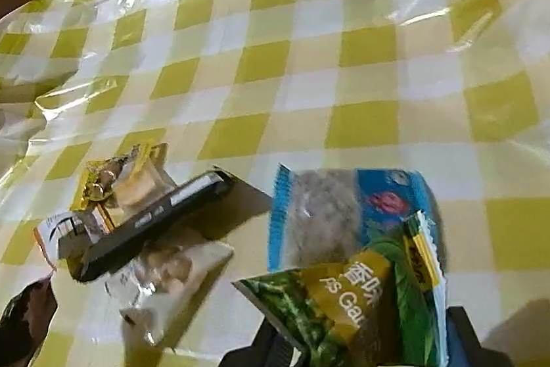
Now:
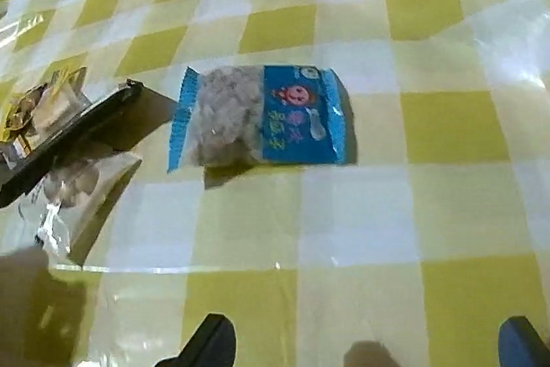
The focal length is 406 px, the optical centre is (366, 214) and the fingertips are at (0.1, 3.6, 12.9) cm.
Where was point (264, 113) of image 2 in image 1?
[361, 221]
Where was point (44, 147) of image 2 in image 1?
[133, 231]
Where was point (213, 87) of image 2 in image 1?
[308, 189]
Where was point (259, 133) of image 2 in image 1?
[357, 241]
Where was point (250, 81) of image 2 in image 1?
[345, 186]
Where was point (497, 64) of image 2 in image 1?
out of view
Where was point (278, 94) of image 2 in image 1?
[373, 201]
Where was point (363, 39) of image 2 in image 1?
[446, 141]
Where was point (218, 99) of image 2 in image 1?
[314, 203]
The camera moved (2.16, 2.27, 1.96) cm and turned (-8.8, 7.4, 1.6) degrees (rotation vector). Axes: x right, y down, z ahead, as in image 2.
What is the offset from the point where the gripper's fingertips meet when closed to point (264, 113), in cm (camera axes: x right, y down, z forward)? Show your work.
Match in image 1: (361, 221)
Lens distortion: too large to triangulate
Depth by eye ≈ 20.6 cm
Right of the camera ≈ -5.4 cm
Down from the camera ≈ -5.4 cm
From the fingertips = (right, down, depth) - fingertips = (-5.4, -5.4, 20.6) - (0.1, 3.6, 12.9) = (-5.5, -9.0, 7.7) cm
Is that point where the fingertips would close? no
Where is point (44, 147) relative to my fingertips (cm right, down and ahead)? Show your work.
Match in image 1: (133, 231)
Lens distortion: too large to triangulate
Depth by eye ≈ 19.4 cm
Right of the camera ≈ -20.4 cm
Down from the camera ≈ -4.2 cm
From the fingertips = (right, down, depth) - fingertips = (-20.4, -4.2, 19.4) - (0.1, 3.6, 12.9) = (-20.5, -7.8, 6.5) cm
Is that point where the fingertips would close? no
